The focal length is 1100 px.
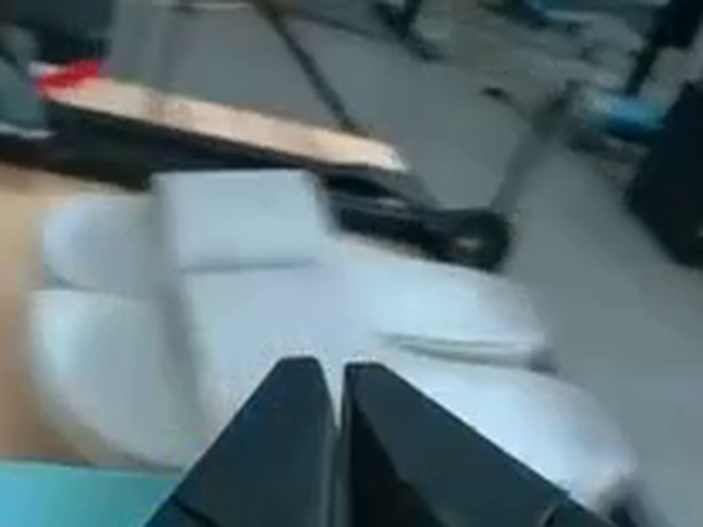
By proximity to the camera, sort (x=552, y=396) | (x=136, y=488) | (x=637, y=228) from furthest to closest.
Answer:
(x=637, y=228) > (x=552, y=396) > (x=136, y=488)

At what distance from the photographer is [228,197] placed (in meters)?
0.494

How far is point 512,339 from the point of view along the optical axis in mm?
526

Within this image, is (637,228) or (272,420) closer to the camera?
(272,420)

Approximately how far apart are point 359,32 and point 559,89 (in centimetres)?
93.2

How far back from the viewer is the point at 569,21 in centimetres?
520.8

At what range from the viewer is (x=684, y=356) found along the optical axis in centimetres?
307.7

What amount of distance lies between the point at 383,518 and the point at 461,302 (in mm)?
455

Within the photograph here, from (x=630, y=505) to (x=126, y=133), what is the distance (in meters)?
0.396

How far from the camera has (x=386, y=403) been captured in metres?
0.095

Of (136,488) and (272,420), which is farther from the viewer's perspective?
(136,488)

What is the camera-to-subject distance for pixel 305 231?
0.478 meters

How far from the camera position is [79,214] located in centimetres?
49.2

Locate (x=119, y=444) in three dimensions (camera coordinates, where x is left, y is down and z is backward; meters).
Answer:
(0.081, 0.063, -0.382)

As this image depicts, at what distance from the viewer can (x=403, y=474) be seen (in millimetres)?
82

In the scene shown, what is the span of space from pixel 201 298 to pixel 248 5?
4243 mm

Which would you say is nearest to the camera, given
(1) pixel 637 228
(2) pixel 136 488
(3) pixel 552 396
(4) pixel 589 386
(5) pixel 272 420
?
(5) pixel 272 420

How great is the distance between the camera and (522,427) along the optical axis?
46.1 cm

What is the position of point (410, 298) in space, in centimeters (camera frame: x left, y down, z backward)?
(-2.6, 1.6, -51.8)

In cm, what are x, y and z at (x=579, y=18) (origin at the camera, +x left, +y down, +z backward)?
(-104.8, -114.3, -518.5)

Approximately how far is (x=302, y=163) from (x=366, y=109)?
10.252 ft

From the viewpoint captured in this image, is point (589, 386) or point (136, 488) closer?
point (136, 488)

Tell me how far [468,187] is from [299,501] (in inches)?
139.48
